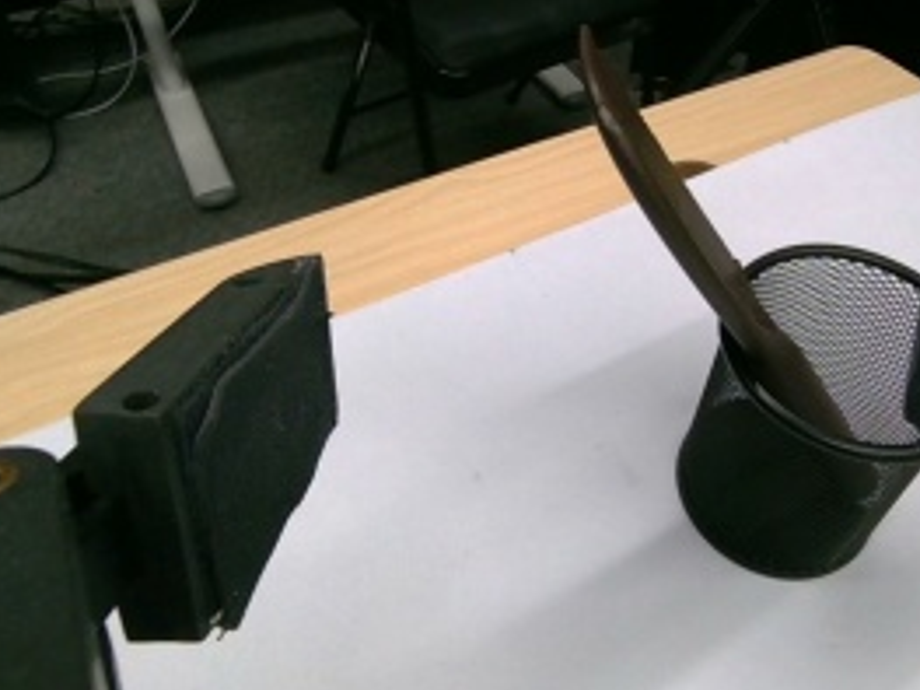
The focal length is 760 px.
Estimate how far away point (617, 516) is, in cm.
30.8
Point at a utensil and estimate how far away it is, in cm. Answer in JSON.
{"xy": [788, 376], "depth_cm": 24.4}
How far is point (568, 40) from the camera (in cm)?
106.2
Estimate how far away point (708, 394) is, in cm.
28.0
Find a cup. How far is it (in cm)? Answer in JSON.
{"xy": [792, 488], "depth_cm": 25.2}
